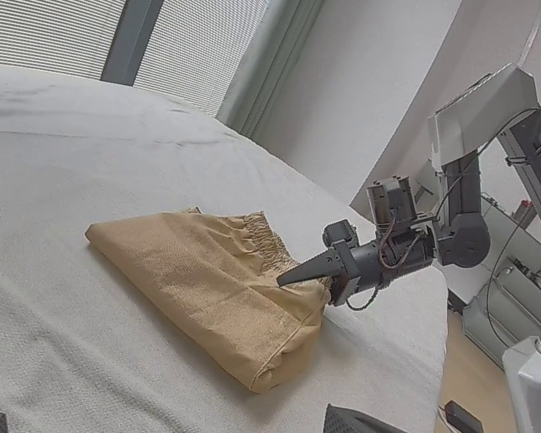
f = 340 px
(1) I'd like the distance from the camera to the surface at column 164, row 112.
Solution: 1.18 metres
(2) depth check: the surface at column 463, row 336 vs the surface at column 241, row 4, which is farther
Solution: the surface at column 463, row 336
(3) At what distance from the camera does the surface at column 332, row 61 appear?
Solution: 2.13 metres
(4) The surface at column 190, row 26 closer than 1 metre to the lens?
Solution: no
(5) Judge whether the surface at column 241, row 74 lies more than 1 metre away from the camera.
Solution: yes
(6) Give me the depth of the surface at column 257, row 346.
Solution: 0.29 metres
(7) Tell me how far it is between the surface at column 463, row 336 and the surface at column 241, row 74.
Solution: 2.32 metres
